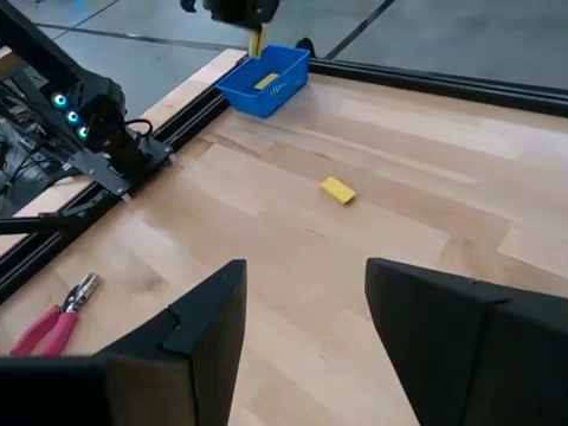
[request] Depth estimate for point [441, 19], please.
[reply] 253.8 centimeters from the camera.
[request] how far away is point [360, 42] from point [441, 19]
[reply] Best guess: 54.0 centimeters.
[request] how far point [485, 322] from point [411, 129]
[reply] My estimate is 56.3 centimeters.
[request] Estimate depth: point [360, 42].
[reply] I'd say 261.7 centimeters.
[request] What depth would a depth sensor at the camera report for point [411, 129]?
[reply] Estimated at 58.3 centimeters.
